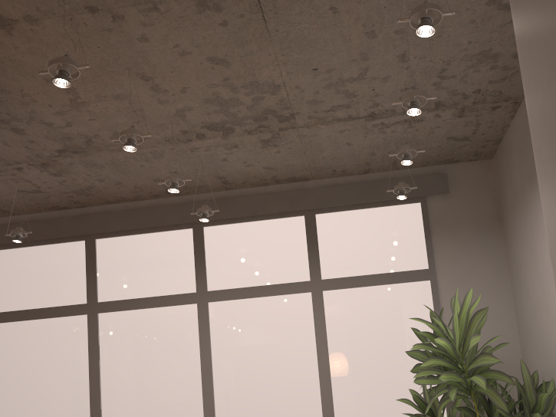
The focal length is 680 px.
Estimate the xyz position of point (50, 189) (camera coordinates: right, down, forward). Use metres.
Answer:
(-1.93, -0.15, 5.77)

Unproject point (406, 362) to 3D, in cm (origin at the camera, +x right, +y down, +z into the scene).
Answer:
(107, 129, 558)

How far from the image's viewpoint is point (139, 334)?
5956 millimetres

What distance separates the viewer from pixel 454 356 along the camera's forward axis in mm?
4017

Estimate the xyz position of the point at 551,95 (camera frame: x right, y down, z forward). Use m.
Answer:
(0.67, -0.27, 1.67)

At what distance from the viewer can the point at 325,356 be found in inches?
223

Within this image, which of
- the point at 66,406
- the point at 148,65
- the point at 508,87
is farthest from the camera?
the point at 66,406

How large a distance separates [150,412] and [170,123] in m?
2.62

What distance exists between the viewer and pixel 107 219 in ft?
20.4

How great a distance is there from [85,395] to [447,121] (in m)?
3.83

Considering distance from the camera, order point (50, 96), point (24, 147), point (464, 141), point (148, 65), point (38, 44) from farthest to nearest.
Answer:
point (464, 141) > point (24, 147) > point (50, 96) > point (148, 65) > point (38, 44)

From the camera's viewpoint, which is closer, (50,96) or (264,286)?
(50,96)

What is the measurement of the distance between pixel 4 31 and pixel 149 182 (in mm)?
2485

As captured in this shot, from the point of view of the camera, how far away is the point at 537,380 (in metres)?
4.78

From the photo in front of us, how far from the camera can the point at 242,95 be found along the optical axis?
430 cm

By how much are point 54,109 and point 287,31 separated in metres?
1.62

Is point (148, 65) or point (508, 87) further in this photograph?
point (508, 87)

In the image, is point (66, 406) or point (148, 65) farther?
point (66, 406)

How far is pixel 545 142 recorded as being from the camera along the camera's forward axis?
5.77 ft

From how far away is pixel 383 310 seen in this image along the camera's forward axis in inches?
225

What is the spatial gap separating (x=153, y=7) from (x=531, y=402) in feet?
9.60

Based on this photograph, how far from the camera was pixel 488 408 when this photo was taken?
4.37m

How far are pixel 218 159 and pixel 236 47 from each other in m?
1.75
